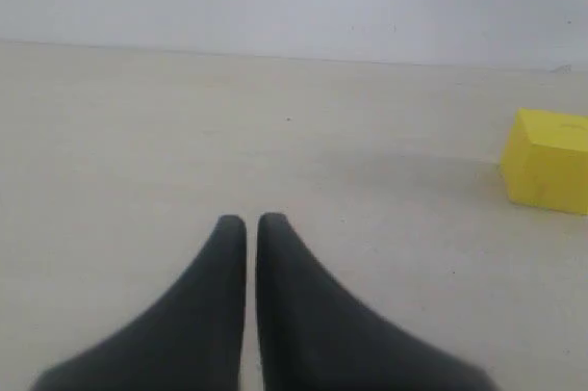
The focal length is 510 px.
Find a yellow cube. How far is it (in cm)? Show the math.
Location: (546, 163)
Edge pixels: (541, 207), (552, 111)
Size in pixels = √((552 - 541)² + (207 - 111)²) = 97 px
Actual size ≈ 8.4 cm
Depth = focal length · actual size / size in pixels = 510 · 8.4 / 97 = 44.2 cm
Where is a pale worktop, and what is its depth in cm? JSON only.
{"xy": [79, 167], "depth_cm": 46.1}
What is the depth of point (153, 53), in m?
0.692
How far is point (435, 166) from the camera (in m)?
0.485
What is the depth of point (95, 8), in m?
0.678
